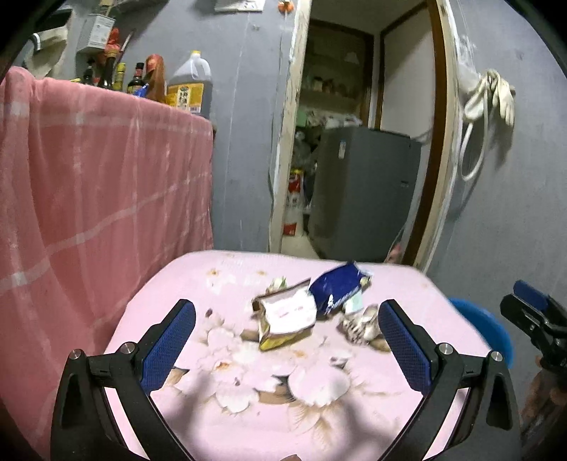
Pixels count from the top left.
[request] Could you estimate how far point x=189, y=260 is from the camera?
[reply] About 31.4 centimetres
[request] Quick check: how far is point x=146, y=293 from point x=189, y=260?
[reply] About 9.6 centimetres
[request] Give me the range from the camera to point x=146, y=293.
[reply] About 23.0 centimetres
